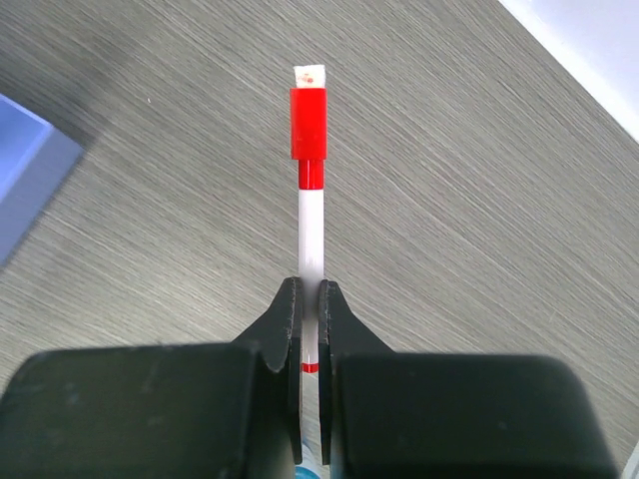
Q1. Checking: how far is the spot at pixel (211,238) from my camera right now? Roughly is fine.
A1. roughly 30 centimetres

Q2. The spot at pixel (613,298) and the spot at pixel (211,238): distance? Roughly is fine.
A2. roughly 40 centimetres

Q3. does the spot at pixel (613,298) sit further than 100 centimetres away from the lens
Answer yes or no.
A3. no

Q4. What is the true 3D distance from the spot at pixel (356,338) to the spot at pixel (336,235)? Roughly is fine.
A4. roughly 24 centimetres

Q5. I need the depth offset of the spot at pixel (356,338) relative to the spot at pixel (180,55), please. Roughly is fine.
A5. roughly -20 centimetres

